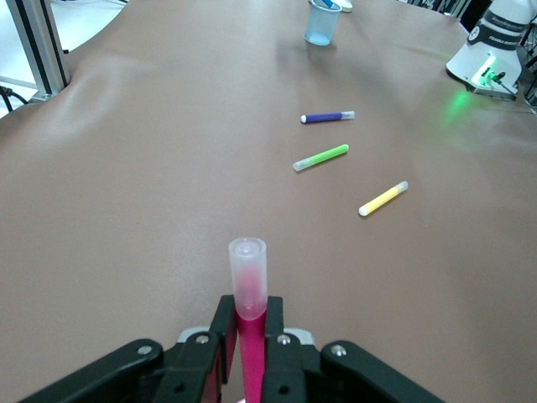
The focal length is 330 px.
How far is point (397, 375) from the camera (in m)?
0.098
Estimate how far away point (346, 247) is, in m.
0.475
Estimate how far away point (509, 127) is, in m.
0.850
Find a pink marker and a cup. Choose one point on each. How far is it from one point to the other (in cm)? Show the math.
Pink marker: pixel (247, 251), depth ≈ 13.6 cm
Cup: pixel (323, 16), depth ≈ 92.0 cm
Difference across the image ≈ 57.9 cm
Depth difference = 92.0 − 13.6 = 78.4 cm
Distance = √(difference across the image² + depth difference²) = √(57.9² + 78.4²) = 97.5 cm
